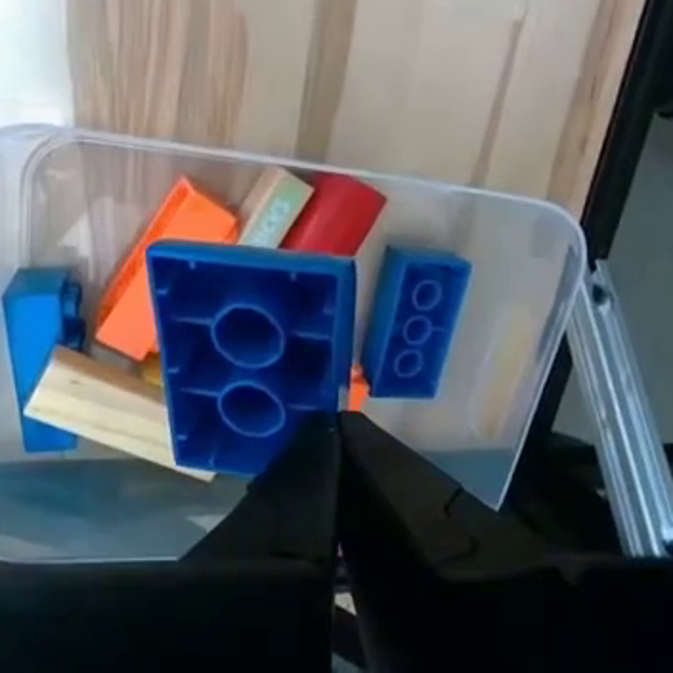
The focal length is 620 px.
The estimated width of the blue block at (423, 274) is 3.6 cm.
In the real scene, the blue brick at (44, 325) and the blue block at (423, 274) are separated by 15.2 cm, point to point.
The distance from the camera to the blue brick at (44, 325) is 21.8 cm.
